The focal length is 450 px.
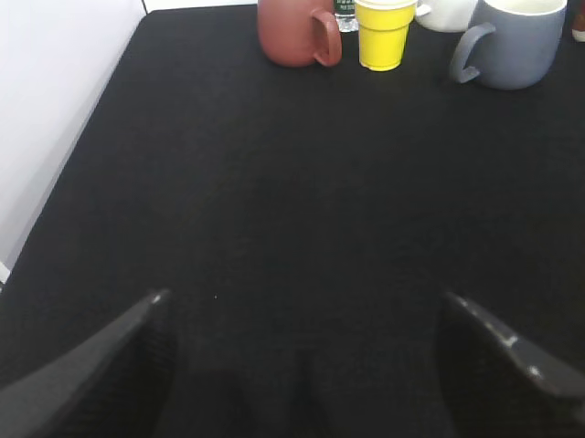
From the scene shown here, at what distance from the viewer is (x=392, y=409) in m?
0.271

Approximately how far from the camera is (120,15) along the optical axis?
0.596m

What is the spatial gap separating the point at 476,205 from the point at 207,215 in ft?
0.733

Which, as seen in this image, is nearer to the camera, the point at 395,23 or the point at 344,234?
the point at 344,234

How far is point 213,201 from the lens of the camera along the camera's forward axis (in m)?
0.393

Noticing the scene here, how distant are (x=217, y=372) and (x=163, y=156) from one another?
225 millimetres

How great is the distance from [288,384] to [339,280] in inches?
3.28

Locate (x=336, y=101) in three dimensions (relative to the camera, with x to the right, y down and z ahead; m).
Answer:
(0.047, -0.108, 0.479)

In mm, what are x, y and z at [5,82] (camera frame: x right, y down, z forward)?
(-261, -110, 412)

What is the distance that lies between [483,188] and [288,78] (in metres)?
0.248

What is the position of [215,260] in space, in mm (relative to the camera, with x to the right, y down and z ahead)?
(-60, 45, 350)

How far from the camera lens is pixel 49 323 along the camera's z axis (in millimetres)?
323

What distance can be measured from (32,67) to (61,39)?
0.059m

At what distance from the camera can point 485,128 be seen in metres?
0.434

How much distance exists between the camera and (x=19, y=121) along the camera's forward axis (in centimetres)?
43.2

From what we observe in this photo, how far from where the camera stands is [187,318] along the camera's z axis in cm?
31.9

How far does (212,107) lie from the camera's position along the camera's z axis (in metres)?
0.486

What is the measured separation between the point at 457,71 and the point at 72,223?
0.389 metres

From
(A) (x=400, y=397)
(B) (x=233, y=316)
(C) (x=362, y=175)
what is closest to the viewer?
(A) (x=400, y=397)

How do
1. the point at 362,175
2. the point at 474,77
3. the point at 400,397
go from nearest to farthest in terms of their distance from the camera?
the point at 400,397, the point at 362,175, the point at 474,77

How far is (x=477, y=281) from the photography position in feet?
1.064

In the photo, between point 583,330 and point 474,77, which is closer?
point 583,330

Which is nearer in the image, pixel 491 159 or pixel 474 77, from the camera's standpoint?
pixel 491 159
